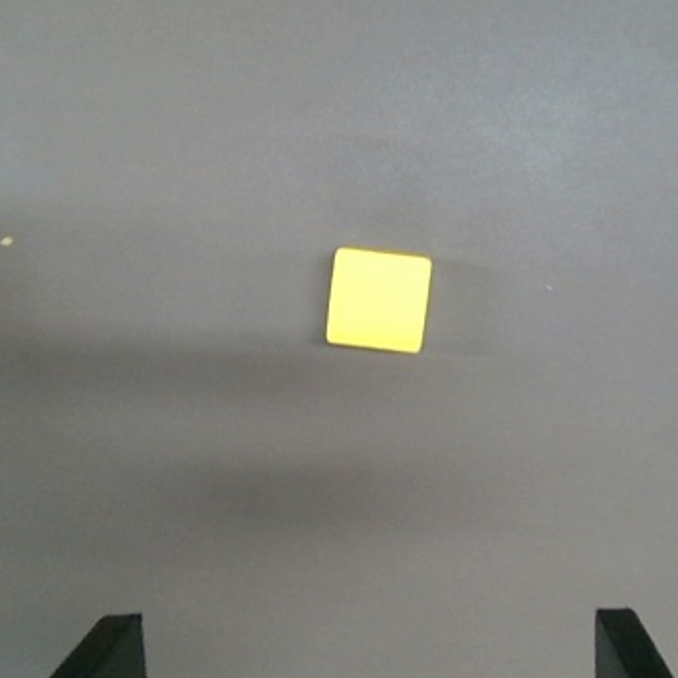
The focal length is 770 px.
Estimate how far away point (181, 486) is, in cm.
45.8
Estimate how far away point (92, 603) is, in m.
0.47
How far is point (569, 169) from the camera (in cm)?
42.4
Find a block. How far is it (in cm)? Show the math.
Pixel: (379, 298)
Edge pixels: (330, 294), (426, 305)
Span in the image = sqrt((426 - 330)**2 + (305 - 294)**2) = 97 px
Actual span ~ 5.0 cm
Depth = focal length * actual span / span in the image = 770 * 5.0 / 97 = 39.7 cm
